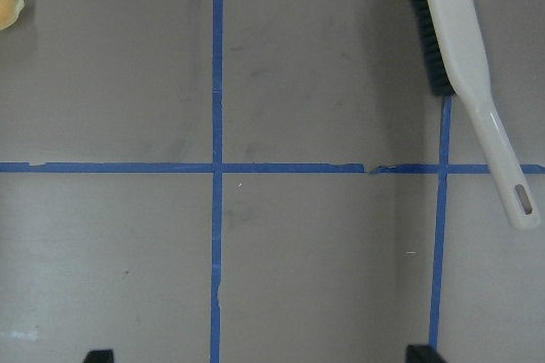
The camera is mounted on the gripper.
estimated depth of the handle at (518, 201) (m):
0.424
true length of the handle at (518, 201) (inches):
4.8
